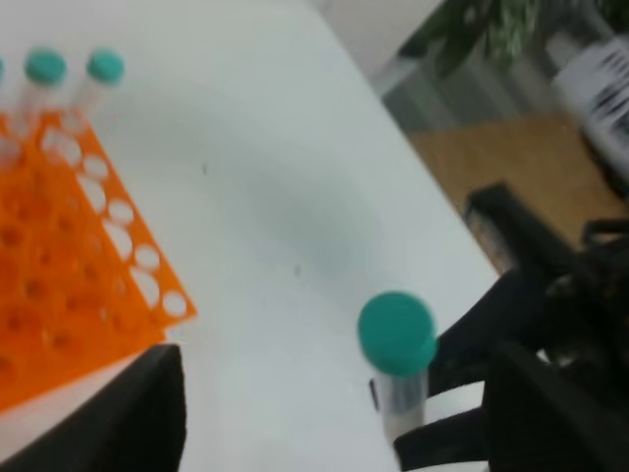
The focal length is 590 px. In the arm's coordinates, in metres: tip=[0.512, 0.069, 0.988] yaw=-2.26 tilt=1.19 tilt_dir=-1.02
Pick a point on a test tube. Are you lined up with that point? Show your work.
Test tube: pixel (44, 68)
Spot straight below the gripper: below the picture
Error right in the picture ≈ -0.066 m
Error up in the picture ≈ 0.219 m
Picture right, in the arm's axes = (cos(yaw), sin(yaw)) = (cos(-2.26), sin(-2.26)) = (-0.636, -0.772)
Picture up, in the arm's axes = (-sin(yaw), cos(yaw)) = (0.772, -0.636)
Move = error right * picture right + error up * picture up = -0.066 * (-0.636, -0.772) + 0.219 * (0.772, -0.636) = (0.211, -0.088) m
Goal = tip + move = (0.512, 0.069) + (0.211, -0.088) = (0.723, -0.019) m
Distance to move = sqrt(0.211^2 + (-0.088)^2) = 0.229 m
Lined up (within 0.02 m)? 0.229 >= 0.02, so no
